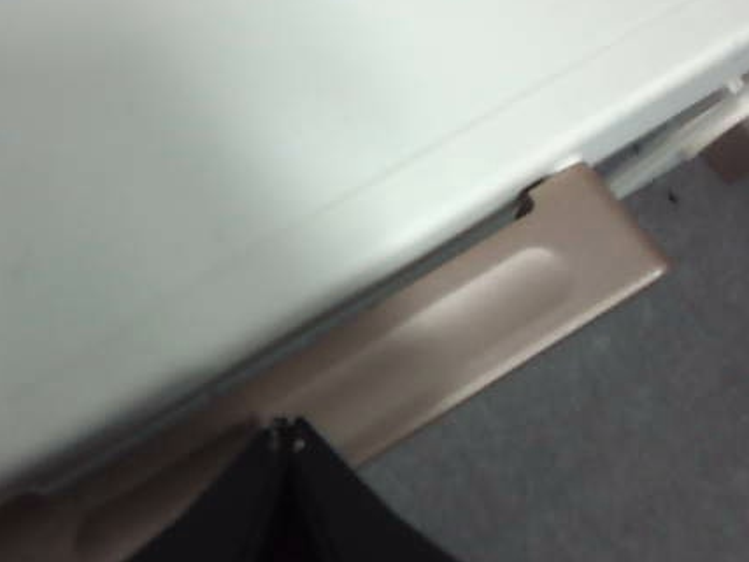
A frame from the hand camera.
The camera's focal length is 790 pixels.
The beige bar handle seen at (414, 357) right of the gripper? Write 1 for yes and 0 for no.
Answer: 1
